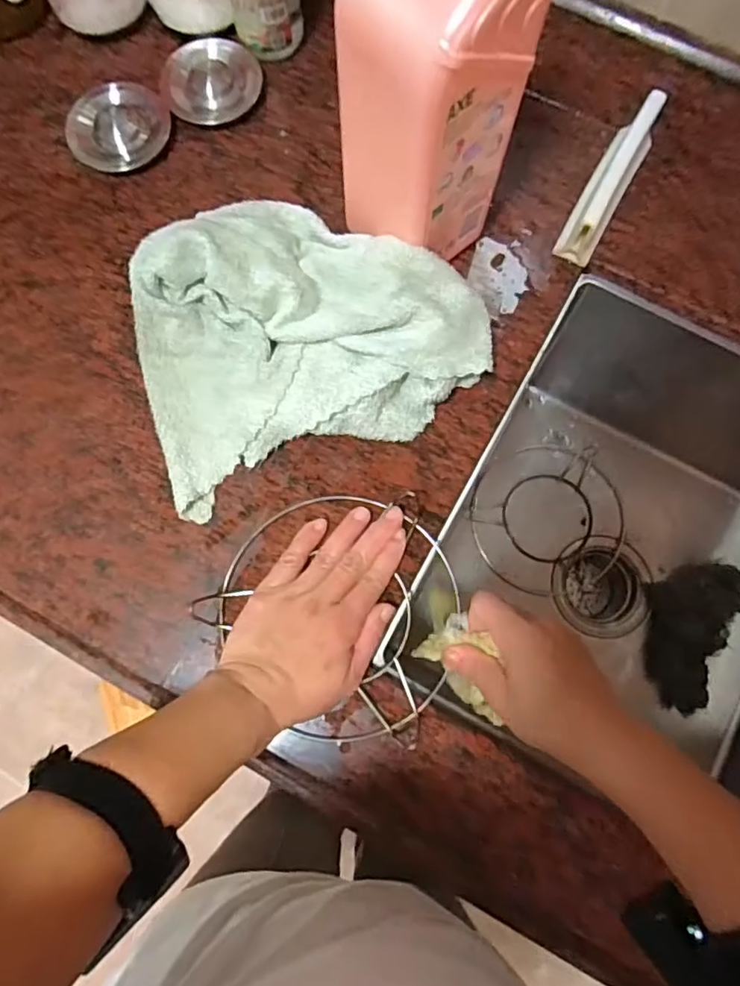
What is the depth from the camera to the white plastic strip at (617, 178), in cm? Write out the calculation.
Edges: (659, 89), (567, 261)
Physical span across the line of sight ≈ 15.3 cm
Span in pixels = √((659 − 567)² + (261 − 89)²) = 195 px
Focal length ≈ 570 px
Distance = focal length × physical span ÷ span in pixels = 570 × 15.3 ÷ 195 = 44.7 cm
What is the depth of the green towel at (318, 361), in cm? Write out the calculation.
Edges: (157, 438), (484, 304)
Physical span across the line of sight ≈ 25.9 cm
Span in pixels = √((484 − 157)² + (438 − 304)²) = 353 px
Distance = focal length × physical span ÷ span in pixels = 570 × 25.9 ÷ 353 = 41.8 cm
